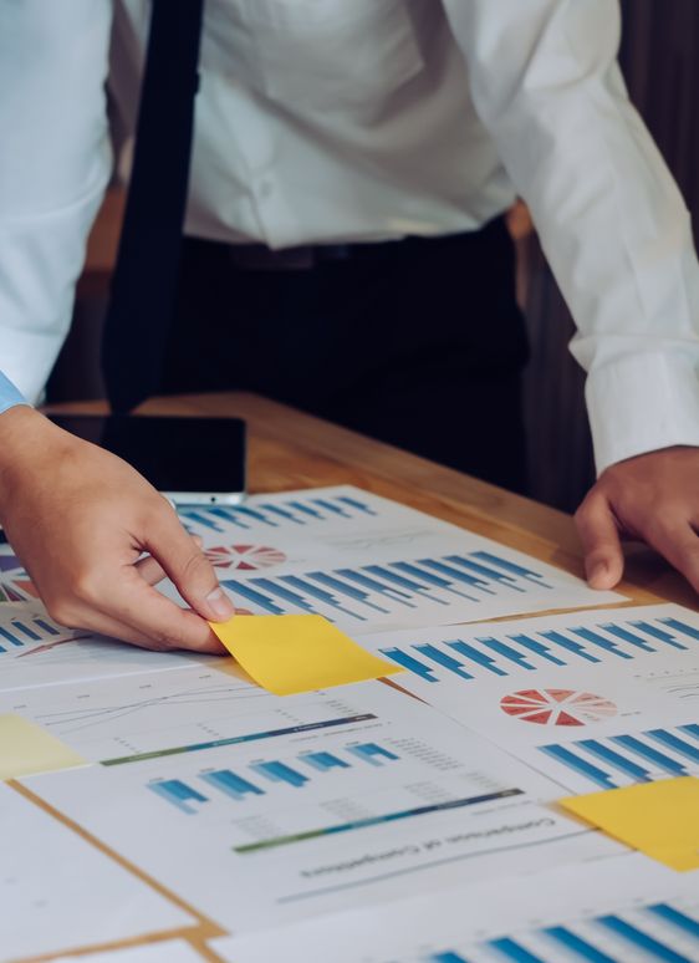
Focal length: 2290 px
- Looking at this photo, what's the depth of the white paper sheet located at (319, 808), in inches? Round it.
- Maybe 37 in.
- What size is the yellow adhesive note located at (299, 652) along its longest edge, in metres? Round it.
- 0.09 m, roughly.
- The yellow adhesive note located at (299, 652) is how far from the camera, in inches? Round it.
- Maybe 43 in.
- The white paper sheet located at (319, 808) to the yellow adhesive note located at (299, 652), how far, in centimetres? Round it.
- That's roughly 16 cm.
